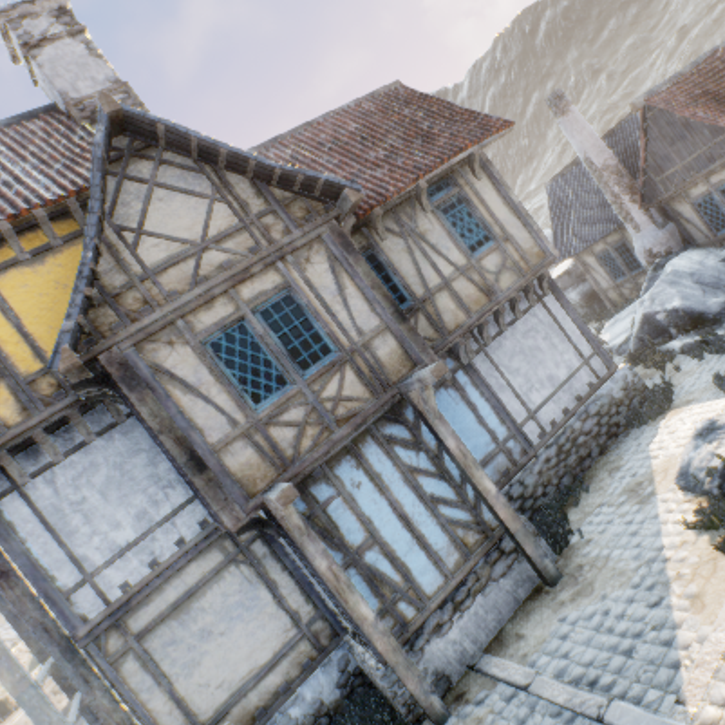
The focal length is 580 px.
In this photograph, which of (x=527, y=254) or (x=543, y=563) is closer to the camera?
(x=543, y=563)

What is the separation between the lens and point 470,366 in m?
12.0

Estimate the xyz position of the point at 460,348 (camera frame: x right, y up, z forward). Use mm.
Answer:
(2037, 322, 11634)

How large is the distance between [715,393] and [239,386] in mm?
9028

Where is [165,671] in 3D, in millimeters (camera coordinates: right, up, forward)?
(-2961, -4768, 10109)

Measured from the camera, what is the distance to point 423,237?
1156 cm

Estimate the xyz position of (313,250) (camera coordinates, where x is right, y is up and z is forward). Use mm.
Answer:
(-754, 1891, 9690)

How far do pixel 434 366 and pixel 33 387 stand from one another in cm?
627

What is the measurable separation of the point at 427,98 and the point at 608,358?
7.73m

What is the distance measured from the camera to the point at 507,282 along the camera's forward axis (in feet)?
39.1

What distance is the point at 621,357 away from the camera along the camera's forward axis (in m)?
17.1

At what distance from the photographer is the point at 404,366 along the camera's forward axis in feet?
31.9

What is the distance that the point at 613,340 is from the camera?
1767 cm

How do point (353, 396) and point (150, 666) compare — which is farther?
point (150, 666)

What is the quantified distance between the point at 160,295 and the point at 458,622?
676cm

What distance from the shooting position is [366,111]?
13.7 m

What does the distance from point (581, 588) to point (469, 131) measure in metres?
9.38

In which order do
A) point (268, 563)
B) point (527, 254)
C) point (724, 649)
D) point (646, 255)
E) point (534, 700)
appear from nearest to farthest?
point (724, 649) → point (534, 700) → point (268, 563) → point (527, 254) → point (646, 255)

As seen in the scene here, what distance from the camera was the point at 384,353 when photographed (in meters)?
9.68

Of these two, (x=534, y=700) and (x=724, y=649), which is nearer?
(x=724, y=649)

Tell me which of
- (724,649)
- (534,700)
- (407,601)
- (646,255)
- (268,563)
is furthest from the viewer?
(646,255)

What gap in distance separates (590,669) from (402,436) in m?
4.20

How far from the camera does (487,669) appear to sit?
8735mm
